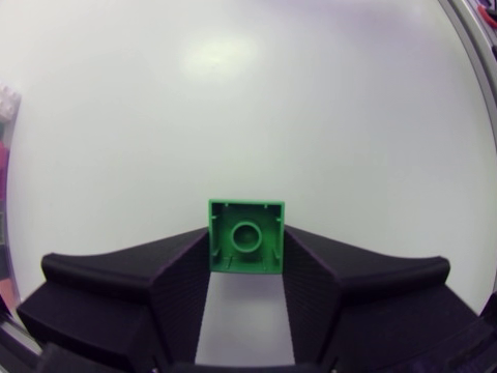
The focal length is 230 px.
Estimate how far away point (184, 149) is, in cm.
14.0
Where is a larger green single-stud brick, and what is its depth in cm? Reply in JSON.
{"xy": [246, 222], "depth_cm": 9.9}
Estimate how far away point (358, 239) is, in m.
0.132
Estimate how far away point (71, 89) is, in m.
0.147
